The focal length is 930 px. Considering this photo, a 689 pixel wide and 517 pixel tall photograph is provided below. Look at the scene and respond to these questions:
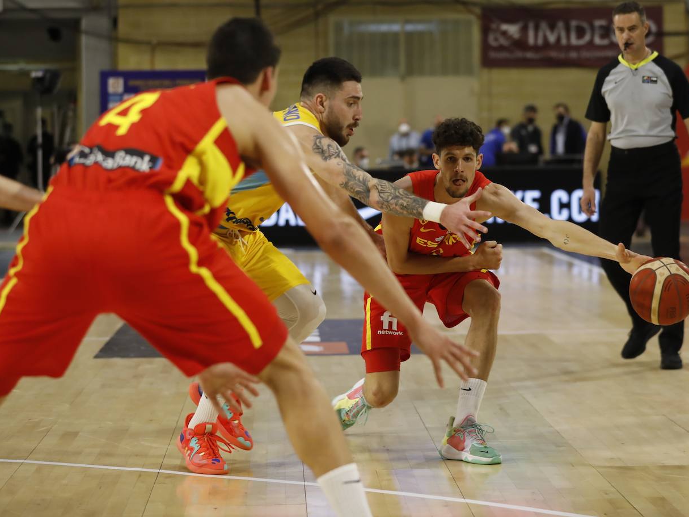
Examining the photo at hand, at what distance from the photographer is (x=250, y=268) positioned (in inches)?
154

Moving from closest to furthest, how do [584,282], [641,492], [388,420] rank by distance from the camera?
[641,492]
[388,420]
[584,282]

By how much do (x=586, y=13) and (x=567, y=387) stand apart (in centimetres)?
1546

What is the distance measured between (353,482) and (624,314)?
5658 mm

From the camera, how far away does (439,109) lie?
1956cm

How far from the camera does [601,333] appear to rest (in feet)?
22.1

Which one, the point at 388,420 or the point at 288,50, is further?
the point at 288,50

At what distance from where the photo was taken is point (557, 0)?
19.1 metres

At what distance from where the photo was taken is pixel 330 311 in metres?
7.89

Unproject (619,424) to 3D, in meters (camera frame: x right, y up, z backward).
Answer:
(1.28, -0.77, -4.30)

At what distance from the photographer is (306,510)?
3.20m

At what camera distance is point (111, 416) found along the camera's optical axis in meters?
4.51

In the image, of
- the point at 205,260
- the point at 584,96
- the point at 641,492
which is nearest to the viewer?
the point at 205,260

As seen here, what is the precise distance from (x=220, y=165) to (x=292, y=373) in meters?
0.54

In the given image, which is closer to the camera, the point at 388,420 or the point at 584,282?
the point at 388,420

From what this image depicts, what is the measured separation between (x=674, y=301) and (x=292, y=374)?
2.21m

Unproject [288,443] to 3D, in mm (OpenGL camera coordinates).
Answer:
(-244, -805, -4056)

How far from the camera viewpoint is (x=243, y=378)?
2.23m

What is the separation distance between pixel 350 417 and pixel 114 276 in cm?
222

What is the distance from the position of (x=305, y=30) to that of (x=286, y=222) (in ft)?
25.2

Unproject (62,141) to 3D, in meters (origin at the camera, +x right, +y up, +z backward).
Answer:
(-5.40, 2.24, -17.94)

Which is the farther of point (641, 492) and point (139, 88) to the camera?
point (139, 88)

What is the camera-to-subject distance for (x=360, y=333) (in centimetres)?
682
